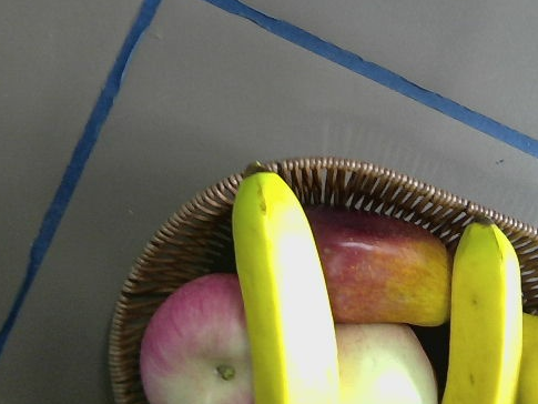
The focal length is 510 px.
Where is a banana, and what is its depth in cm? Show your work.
Pixel: (485, 304)
Edge pixels: (450, 317), (521, 323)
Size in pixels = sqrt((521 - 450)^2 + (323 - 317)^2) = 71 px
True size ≈ 3.4 cm
Distance from the camera = focal length * true size / size in pixels = 510 * 3.4 / 71 = 24.4 cm
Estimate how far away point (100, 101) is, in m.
0.319
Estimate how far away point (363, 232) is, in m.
0.277
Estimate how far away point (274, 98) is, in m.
0.323
